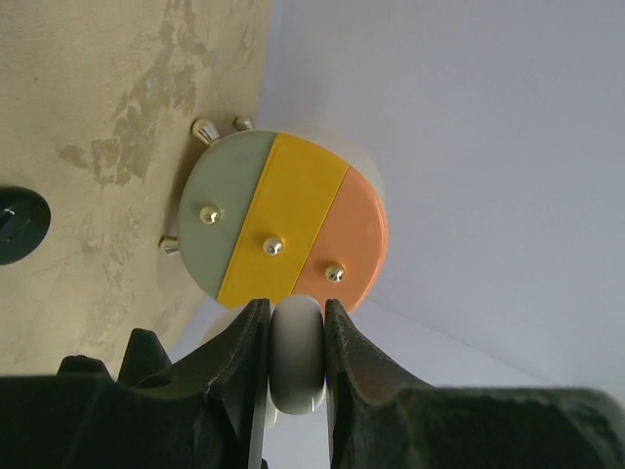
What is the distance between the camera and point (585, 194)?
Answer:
It's 21.2 in away.
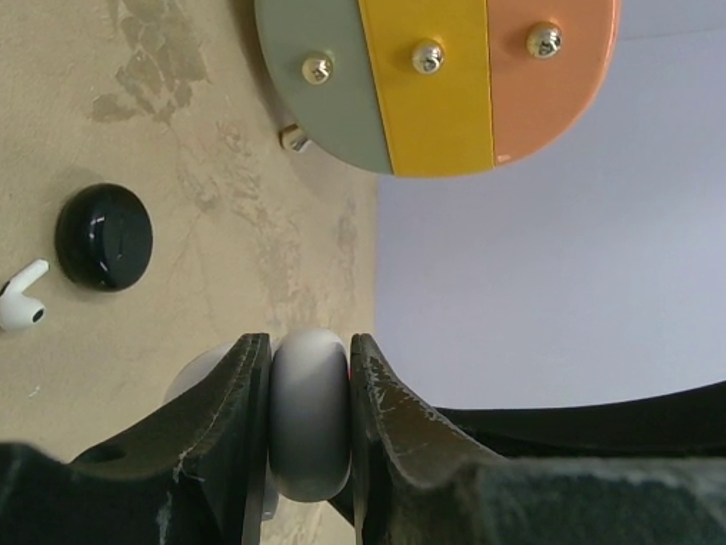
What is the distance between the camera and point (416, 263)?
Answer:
It's 32.2 in away.
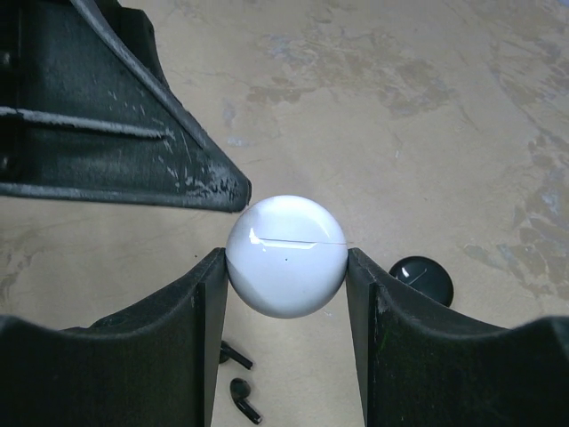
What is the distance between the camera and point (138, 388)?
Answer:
It's 2.5 in away.
